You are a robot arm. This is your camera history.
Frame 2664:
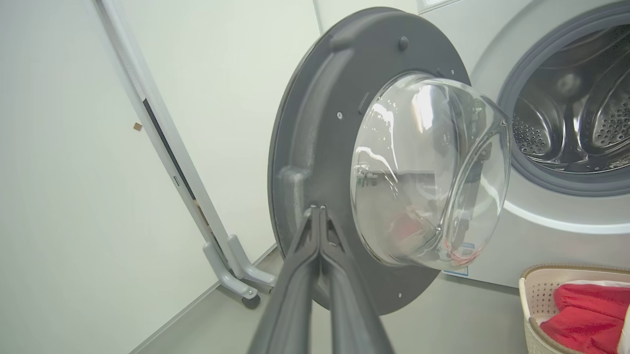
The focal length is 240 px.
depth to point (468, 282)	63.8 cm.
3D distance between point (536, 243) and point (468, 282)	21.6 cm.
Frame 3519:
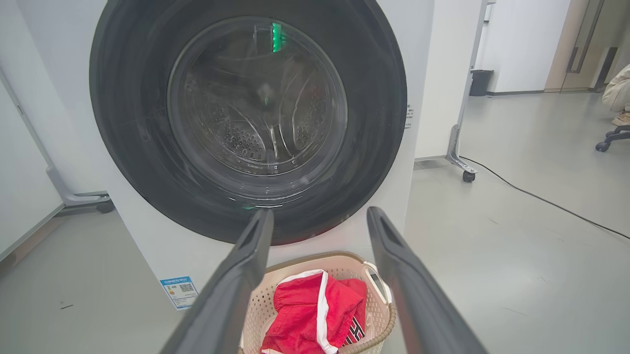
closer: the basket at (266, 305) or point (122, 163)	Point (122, 163).
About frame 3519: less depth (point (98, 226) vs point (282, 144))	Point (282, 144).
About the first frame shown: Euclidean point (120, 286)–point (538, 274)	96.0 cm.
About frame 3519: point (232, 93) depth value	35.7 cm.
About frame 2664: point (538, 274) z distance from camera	49.0 cm.
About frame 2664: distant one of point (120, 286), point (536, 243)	Point (120, 286).
